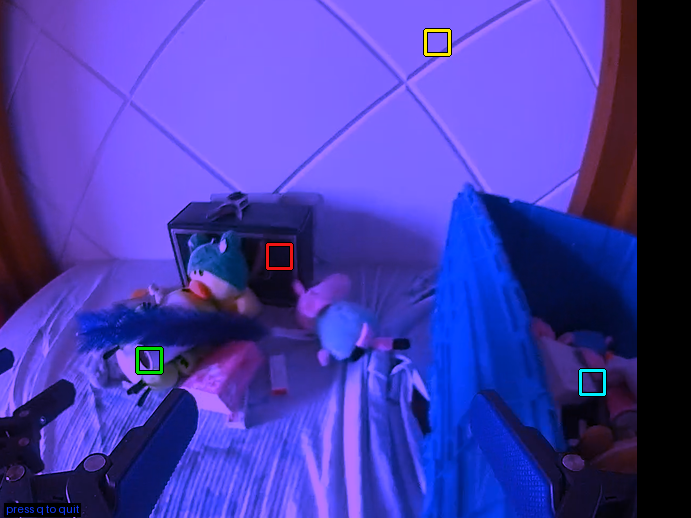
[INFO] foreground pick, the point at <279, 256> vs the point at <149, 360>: the point at <149, 360>
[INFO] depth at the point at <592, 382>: 11.6 in
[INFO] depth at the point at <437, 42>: 19.9 in
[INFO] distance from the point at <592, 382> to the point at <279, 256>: 21.1 in
